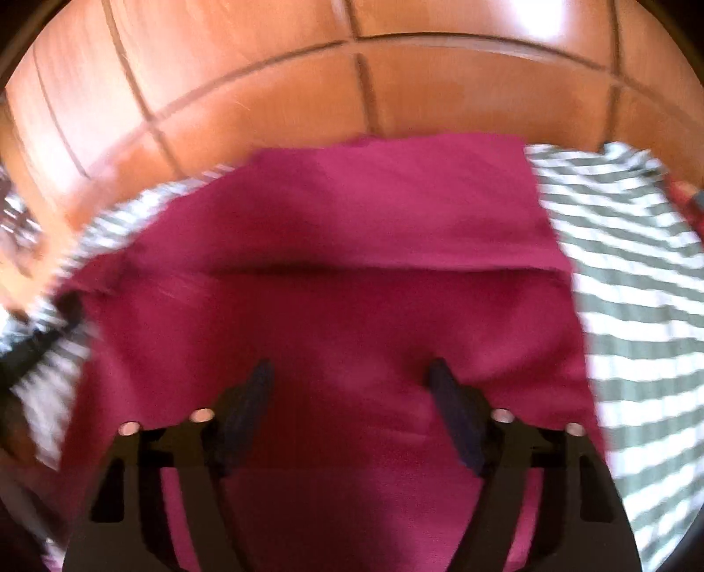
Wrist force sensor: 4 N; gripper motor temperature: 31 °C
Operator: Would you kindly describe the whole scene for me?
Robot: A deep magenta piece of fabric lies over a green-and-white striped cloth, with its upper part looking folded over. Behind it is a glossy orange-brown surface divided by darker lines. Two dark gripper fingers reach in from the bottom, and the view is slightly blurry.
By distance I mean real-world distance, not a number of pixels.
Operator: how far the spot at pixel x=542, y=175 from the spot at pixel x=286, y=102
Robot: roughly 35.5 cm
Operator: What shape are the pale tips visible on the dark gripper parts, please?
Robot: Small and round
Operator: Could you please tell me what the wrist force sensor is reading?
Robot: The wrist force sensor is reading 4 N.
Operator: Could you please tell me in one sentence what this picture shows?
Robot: A magenta garment or cloth is spread out on a striped green-and-white surface, in front of a shiny brown panelled backdrop, with dark gripper fingers at the bottom.
